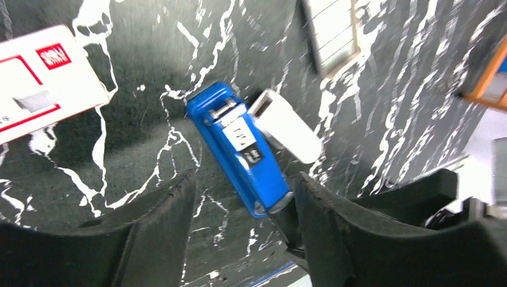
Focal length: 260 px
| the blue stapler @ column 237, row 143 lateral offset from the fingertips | left: 0.5 cm |
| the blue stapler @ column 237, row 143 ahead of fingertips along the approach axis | 2.5 cm |
